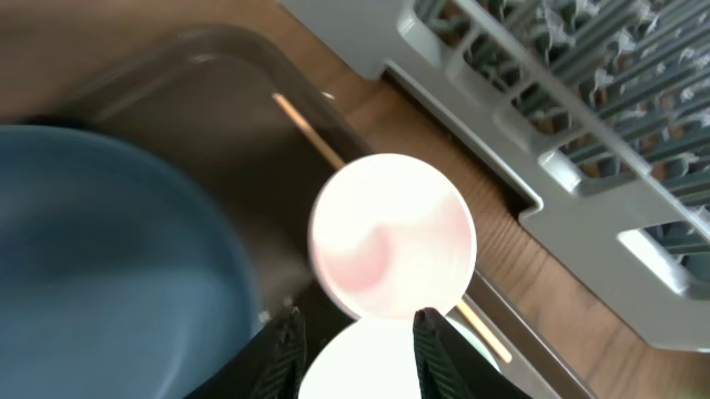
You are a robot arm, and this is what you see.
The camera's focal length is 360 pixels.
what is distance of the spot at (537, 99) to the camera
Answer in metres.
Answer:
0.267 metres.
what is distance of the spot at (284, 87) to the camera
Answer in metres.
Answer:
0.251 metres.
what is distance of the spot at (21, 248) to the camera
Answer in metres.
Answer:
0.190 metres.
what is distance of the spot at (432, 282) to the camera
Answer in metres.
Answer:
0.159 metres.
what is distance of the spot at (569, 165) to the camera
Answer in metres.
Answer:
0.221 metres.
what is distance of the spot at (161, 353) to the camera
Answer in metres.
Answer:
0.195 metres.
